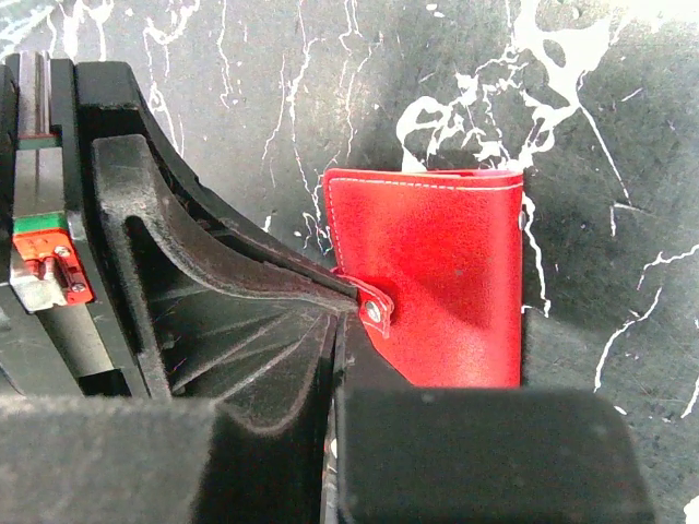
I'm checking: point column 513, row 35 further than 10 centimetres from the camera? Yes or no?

Yes

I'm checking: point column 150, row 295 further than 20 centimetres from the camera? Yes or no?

No

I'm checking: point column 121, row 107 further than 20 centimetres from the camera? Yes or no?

No

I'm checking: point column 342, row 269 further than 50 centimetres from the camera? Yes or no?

No

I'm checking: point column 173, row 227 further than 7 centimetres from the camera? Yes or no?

Yes

